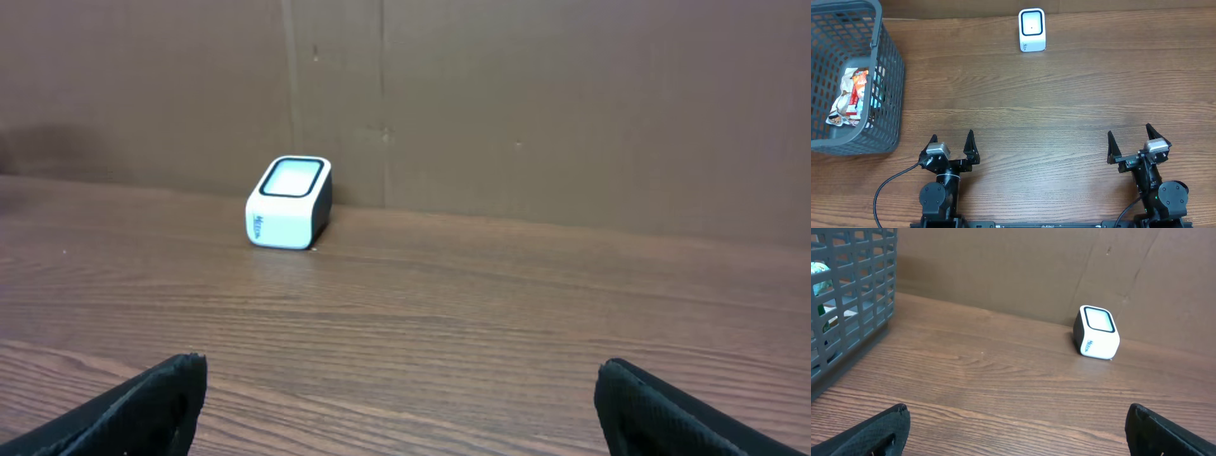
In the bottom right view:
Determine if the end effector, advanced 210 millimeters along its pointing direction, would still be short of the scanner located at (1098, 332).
Yep
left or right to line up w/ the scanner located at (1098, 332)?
right
